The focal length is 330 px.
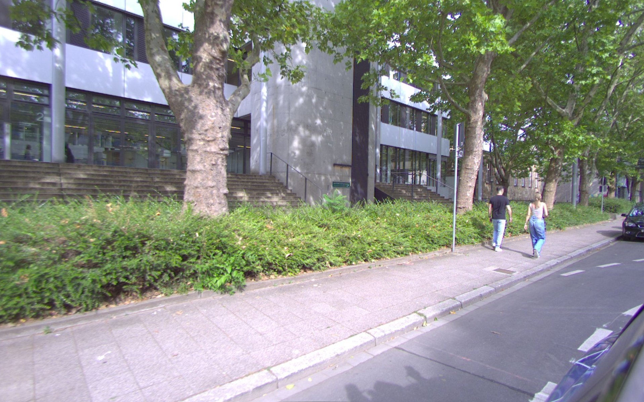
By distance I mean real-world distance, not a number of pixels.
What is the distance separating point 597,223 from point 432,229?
16876 millimetres

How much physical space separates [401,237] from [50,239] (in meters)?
6.36

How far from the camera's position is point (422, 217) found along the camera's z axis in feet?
31.0

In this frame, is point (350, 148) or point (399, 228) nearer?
point (399, 228)

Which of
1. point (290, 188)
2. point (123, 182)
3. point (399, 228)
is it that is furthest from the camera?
point (290, 188)

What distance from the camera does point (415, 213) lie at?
31.5 feet

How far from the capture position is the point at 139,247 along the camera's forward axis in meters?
3.91

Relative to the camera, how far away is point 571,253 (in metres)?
9.07

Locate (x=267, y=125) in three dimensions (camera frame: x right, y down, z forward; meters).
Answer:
(-2.64, -3.54, 16.13)

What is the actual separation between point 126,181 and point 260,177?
5.41 metres

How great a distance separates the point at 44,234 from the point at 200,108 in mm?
2524

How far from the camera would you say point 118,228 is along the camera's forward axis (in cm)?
373

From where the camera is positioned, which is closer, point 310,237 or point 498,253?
point 310,237

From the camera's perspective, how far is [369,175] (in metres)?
18.7

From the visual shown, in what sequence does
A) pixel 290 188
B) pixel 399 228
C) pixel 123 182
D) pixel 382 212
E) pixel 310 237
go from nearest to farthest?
pixel 310 237
pixel 399 228
pixel 382 212
pixel 123 182
pixel 290 188

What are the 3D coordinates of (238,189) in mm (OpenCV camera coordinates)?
(-3227, -435, 12815)

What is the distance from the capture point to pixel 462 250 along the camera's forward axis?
8.69 meters

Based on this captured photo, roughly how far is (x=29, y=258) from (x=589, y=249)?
1305 cm

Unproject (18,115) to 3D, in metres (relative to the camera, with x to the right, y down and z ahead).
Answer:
(-19.55, -5.31, 21.25)

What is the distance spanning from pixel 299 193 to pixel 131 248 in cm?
1194

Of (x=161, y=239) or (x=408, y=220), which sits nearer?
(x=161, y=239)

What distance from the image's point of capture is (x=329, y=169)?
657 inches

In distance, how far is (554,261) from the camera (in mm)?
7976
